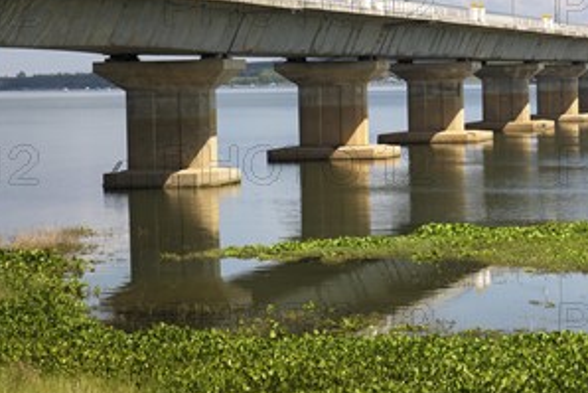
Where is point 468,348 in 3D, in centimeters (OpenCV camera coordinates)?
(269, 234, 2243)

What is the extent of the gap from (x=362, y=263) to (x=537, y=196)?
19161mm

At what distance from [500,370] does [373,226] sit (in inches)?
955

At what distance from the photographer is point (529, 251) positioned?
36.2 m

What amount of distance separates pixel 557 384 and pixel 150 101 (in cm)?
4188

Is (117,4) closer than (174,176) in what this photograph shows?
Yes

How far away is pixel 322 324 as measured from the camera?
2694cm

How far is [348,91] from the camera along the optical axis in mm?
77231

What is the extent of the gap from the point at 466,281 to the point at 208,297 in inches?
225

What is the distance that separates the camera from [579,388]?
19.7m

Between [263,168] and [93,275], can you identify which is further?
[263,168]

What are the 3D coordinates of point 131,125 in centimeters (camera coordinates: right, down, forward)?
(-677, -295, 6125)

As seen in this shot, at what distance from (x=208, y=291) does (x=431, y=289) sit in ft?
16.3

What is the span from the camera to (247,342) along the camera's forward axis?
78.3 ft

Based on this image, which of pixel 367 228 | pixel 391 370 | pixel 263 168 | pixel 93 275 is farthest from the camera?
pixel 263 168

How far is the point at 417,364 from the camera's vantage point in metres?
21.5

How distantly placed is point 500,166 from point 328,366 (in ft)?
167

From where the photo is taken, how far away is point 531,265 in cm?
3433

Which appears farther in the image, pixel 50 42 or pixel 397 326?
pixel 50 42

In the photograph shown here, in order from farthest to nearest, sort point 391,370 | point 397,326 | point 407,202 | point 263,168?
1. point 263,168
2. point 407,202
3. point 397,326
4. point 391,370

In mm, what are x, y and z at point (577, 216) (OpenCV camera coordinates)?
(8978, 624, 46026)

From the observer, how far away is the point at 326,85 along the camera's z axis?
7703 centimetres

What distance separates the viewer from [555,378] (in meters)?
20.2
